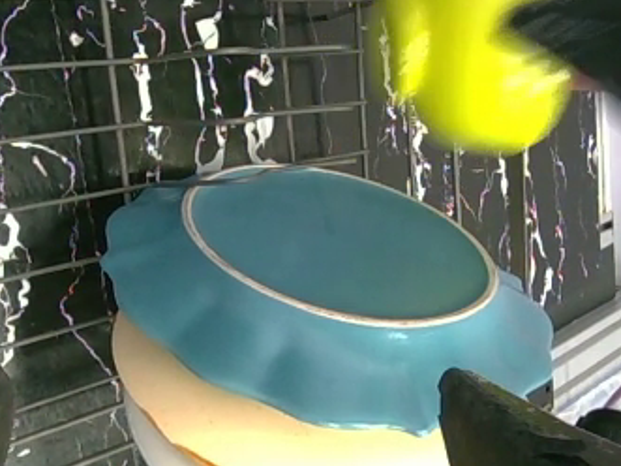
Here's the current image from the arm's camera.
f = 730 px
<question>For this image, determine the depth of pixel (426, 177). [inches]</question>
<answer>21.4</answer>
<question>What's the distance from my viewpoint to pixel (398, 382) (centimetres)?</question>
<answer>26.2</answer>
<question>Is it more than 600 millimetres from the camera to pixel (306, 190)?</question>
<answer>No.</answer>
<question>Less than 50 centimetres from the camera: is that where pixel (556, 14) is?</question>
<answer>Yes.</answer>
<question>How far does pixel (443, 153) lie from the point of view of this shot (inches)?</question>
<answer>21.9</answer>
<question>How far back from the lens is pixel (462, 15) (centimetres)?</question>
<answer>32.1</answer>
